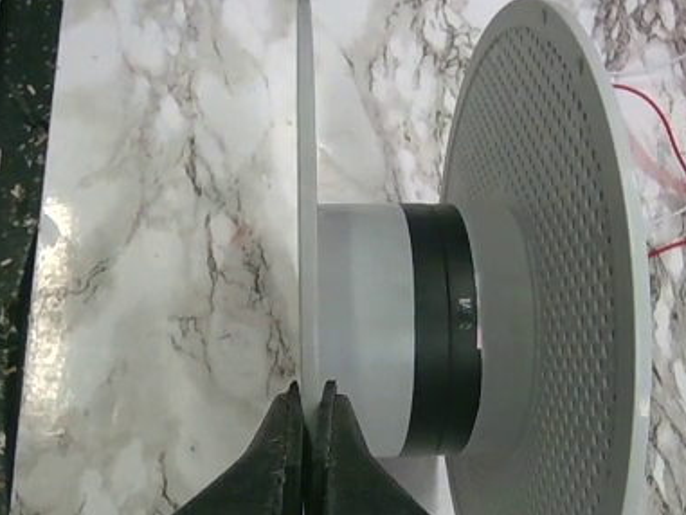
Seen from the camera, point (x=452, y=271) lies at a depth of 7.7 inches.
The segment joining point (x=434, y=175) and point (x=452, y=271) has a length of 7.0 inches.
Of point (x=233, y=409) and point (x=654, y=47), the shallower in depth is point (x=233, y=409).
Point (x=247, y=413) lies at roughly 12.3 inches from the camera.
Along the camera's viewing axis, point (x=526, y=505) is 7.1 inches out.
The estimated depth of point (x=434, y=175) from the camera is 14.5 inches.
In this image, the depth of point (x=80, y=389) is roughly 12.0 inches.
